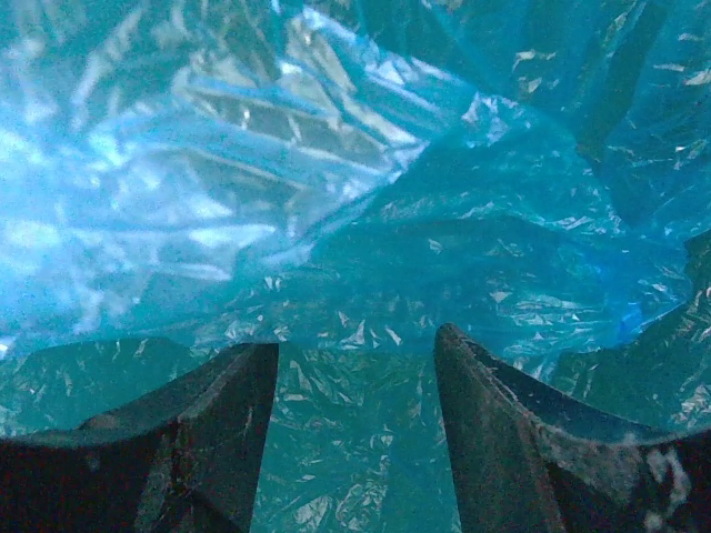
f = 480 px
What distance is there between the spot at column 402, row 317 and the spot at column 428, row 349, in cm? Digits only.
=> 1.3
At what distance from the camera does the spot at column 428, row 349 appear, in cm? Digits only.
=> 14.9
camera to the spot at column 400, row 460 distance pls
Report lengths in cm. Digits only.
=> 15.7
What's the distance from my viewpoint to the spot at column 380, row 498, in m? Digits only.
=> 0.153
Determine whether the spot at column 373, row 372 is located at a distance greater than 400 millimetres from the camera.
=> No.
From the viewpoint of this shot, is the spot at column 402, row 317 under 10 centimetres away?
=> No.
